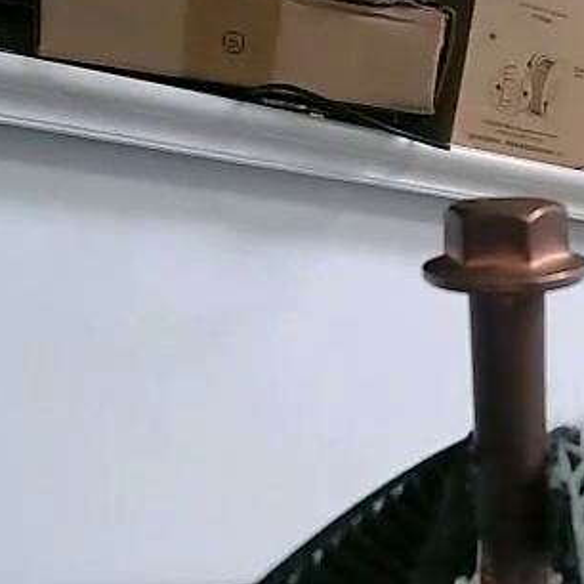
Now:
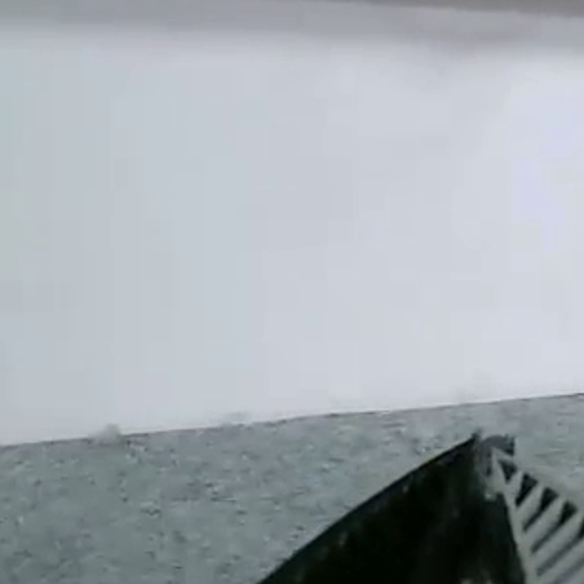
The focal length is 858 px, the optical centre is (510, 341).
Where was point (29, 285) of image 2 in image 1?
out of view
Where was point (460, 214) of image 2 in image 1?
[253, 389]
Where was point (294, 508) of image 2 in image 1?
out of view
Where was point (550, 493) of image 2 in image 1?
on the gripper
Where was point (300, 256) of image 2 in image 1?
[75, 425]
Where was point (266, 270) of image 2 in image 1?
[34, 438]
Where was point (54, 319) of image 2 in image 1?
out of view
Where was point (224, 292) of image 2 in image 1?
out of view
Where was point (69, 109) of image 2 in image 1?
out of view
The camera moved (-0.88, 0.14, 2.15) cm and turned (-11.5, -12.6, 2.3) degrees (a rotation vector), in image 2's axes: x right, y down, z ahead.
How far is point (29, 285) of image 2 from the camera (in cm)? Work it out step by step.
Same point in image 1: out of view, so can't triangulate
Depth by eye ≈ 41.7 cm
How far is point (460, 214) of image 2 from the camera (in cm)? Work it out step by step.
Same point in image 1: (253, 389)
Lens distortion: small
Without the rotation = (253, 389) rotated by (11.5, 12.6, -2.3) degrees = (447, 223)
Disparity in x = 447 − 460 = -13 px
Pixels from centre = 447 − 510 = -63 px
Depth = (focal length × move right − pixels from centre × move ahead) / disparity = (858 × (-0.88) − (-63) × 2.15) / (-13) = (-755.04 − (-135.45)) / (-13) = -619.59 / (-13) = 47.7 cm
